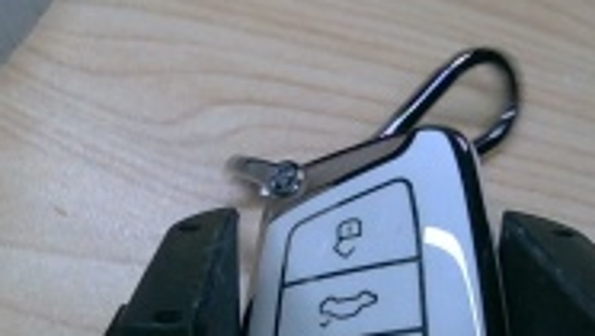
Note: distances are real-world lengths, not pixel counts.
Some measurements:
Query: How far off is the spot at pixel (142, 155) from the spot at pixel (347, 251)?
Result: ~6 cm
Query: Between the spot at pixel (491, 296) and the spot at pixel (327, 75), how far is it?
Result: ~8 cm
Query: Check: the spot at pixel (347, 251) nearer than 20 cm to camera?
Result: yes
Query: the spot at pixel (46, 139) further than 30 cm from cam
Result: no
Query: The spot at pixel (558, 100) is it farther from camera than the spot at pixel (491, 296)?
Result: yes
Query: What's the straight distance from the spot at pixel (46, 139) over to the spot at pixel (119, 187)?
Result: ~2 cm
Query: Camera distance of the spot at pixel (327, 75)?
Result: ~15 cm
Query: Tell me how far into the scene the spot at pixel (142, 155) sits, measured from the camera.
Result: ~14 cm
